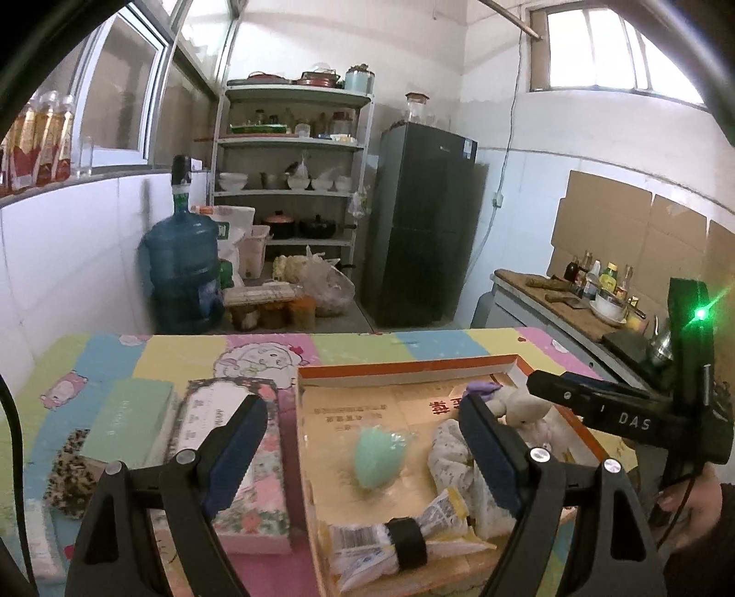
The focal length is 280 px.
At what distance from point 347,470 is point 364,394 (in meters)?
0.098

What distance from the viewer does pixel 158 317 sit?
787 mm

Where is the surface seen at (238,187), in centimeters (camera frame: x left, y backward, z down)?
(82.2, -155.3, -86.5)

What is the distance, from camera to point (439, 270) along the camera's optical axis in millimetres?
2055

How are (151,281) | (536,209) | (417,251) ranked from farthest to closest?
(417,251), (536,209), (151,281)

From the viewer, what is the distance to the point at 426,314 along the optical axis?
2219 millimetres

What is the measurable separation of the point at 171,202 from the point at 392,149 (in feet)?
4.709

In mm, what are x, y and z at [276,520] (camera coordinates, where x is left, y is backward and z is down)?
(50, -125, 114)

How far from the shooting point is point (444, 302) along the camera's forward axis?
2.225 metres

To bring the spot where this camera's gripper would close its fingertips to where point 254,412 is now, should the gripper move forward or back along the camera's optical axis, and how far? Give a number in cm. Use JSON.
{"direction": "back", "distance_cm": 3.1}

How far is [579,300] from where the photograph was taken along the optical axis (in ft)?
3.254

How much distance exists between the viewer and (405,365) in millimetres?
315

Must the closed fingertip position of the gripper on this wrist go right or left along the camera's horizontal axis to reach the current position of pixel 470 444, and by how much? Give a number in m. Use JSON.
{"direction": "right", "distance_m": 0.042}

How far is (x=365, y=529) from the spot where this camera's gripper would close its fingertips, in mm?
97

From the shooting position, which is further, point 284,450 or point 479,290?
point 479,290

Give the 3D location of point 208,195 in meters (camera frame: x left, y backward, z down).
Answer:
(0.985, -1.452, -0.790)

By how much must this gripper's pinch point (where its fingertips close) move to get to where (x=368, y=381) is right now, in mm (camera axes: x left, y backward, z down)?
(-5, -179, 33)

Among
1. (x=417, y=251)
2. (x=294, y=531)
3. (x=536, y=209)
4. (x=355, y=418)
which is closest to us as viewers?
(x=294, y=531)

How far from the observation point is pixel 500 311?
1.164 m

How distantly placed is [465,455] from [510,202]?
1.929 meters

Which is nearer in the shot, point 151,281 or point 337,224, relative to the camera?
point 151,281

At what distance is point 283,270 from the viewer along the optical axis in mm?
1279

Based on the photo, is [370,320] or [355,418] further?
[370,320]

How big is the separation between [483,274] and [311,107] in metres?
1.833

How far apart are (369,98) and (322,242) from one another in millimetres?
1078

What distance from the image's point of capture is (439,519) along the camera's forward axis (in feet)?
0.491

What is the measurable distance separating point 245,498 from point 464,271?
2242 millimetres
